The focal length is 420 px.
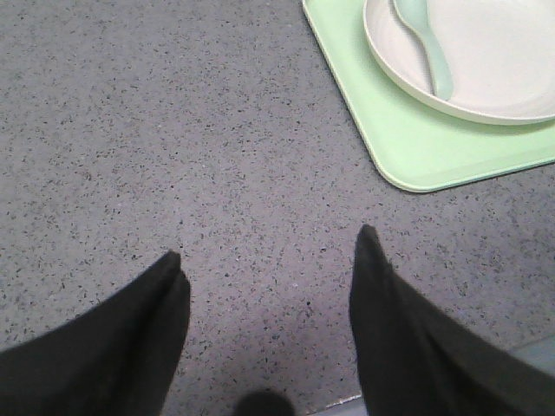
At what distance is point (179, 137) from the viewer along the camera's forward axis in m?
0.361

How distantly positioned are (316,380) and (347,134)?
197 mm

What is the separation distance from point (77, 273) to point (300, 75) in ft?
0.830

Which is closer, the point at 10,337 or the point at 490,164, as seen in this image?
the point at 10,337

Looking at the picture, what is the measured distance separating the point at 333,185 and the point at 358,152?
4.0 cm

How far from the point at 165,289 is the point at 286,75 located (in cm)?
33.1

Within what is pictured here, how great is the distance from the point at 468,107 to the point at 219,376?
0.989ft

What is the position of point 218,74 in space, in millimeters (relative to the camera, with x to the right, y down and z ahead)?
(-56, -108, 400)

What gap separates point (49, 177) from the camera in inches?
13.27

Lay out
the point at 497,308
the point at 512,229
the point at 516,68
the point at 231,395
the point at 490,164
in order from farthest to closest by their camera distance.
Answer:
1. the point at 516,68
2. the point at 490,164
3. the point at 512,229
4. the point at 497,308
5. the point at 231,395

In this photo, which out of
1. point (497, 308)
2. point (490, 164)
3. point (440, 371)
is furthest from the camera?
point (490, 164)

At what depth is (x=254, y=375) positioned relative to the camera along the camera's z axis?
26.9cm

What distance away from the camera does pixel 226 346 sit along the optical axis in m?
0.278

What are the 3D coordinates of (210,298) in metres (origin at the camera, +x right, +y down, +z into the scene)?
(-0.047, 0.076, 0.293)

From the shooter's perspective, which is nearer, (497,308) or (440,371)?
(440,371)

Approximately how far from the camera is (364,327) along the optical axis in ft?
0.358

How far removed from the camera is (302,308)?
29.1 centimetres

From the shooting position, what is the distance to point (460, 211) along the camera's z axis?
33.4 centimetres

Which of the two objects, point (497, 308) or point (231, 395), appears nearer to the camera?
point (231, 395)

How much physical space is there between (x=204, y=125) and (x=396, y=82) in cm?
17.4

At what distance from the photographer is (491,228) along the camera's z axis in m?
0.327

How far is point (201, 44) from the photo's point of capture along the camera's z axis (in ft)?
1.372

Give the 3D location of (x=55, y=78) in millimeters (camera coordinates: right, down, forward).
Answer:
(-202, -100, 390)
